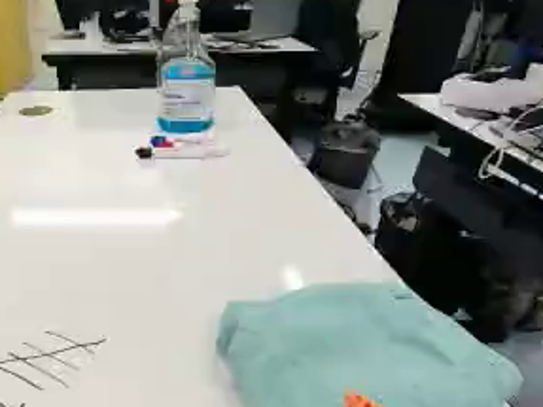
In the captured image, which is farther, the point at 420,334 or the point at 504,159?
the point at 504,159

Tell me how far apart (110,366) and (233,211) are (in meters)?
0.329

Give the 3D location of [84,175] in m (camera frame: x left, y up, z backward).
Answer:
(0.291, 0.049, -0.694)

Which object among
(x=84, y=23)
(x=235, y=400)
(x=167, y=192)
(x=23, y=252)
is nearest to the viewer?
(x=235, y=400)

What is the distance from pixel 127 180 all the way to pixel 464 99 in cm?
84.7

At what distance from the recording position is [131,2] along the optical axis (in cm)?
205.2

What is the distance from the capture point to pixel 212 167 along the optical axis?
2.548ft

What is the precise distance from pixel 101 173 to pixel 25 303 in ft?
1.140

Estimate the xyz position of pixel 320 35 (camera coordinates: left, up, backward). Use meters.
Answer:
(-0.264, 1.018, -3.299)

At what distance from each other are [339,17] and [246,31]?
0.957 metres

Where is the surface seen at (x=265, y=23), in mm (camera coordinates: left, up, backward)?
(59, 882, -2600)

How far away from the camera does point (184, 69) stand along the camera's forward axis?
88.6cm

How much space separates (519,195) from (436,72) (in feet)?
9.716

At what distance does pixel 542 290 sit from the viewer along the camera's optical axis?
1738 mm

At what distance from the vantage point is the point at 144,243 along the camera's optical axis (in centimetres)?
52.7

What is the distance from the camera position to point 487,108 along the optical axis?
3.915 ft

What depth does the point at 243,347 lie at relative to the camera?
0.344 m

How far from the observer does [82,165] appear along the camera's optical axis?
28.71 inches

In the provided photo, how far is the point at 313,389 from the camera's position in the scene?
31.0 centimetres

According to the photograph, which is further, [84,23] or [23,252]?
[84,23]

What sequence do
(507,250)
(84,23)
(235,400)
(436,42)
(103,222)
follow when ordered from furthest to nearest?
(436,42)
(84,23)
(507,250)
(103,222)
(235,400)

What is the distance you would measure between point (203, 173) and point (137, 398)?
0.478 metres

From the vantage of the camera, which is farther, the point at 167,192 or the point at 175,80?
the point at 175,80
